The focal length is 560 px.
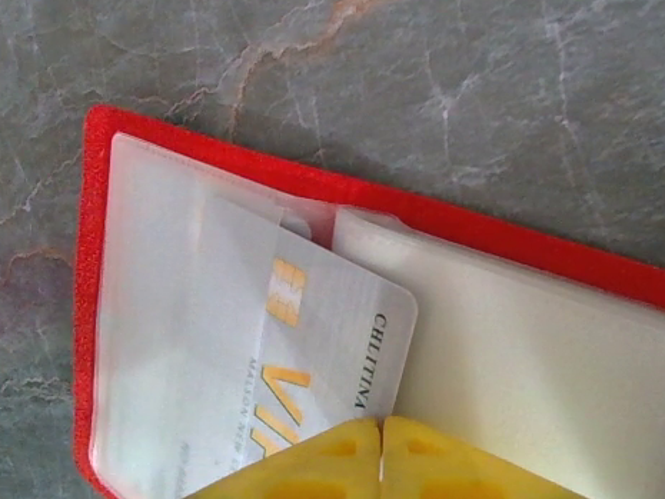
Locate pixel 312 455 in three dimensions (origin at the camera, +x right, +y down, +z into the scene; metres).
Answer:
(-0.003, 0.028, 0.078)

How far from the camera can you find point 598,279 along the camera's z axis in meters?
0.078

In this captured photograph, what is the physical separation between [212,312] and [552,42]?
0.081m

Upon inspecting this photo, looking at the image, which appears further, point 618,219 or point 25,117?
point 25,117

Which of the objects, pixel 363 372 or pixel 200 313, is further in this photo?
pixel 200 313

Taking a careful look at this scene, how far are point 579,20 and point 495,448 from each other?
0.066 meters

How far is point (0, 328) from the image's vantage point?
20.2cm

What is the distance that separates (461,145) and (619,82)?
0.088 feet

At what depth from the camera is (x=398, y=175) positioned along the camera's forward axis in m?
0.102

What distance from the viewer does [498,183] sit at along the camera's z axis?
91mm

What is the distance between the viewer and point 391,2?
0.099m

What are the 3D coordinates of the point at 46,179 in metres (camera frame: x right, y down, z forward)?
(-0.084, -0.021, 0.173)

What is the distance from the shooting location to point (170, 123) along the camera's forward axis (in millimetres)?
137

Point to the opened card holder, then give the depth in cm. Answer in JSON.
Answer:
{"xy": [519, 235], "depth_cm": 8.6}

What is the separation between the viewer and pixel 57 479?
19.1cm

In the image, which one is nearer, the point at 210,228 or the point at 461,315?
the point at 461,315

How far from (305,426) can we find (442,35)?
73 millimetres

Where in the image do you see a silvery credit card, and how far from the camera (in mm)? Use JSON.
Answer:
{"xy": [253, 345], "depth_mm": 109}

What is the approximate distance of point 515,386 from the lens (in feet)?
0.266
